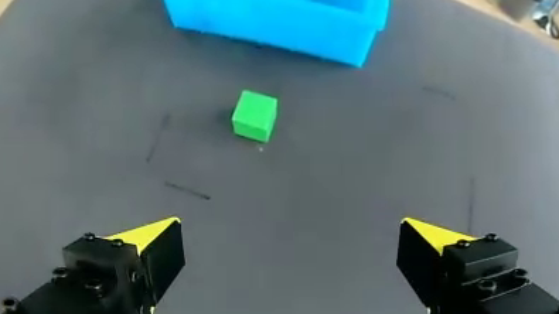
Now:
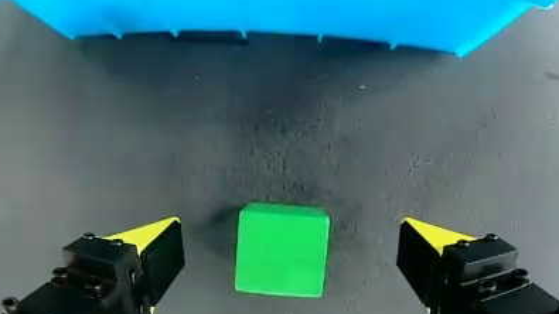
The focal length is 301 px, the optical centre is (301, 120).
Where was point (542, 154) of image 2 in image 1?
[407, 123]
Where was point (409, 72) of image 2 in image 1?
[329, 71]
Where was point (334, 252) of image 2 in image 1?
[276, 135]
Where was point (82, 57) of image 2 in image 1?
[178, 37]
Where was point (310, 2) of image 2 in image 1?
[286, 30]
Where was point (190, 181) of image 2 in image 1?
[220, 95]
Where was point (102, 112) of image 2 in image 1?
[183, 62]
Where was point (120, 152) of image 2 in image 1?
[189, 79]
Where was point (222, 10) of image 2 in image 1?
[253, 29]
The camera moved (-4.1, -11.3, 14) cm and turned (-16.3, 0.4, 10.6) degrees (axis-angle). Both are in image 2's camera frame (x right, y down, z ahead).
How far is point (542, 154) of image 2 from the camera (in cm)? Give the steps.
Match in image 1: (407, 123)
Lens distortion: too large to triangulate
Depth: about 12.6 cm
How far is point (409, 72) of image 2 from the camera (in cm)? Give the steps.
Match in image 1: (329, 71)
Lens distortion: too large to triangulate
Depth: about 13.2 cm
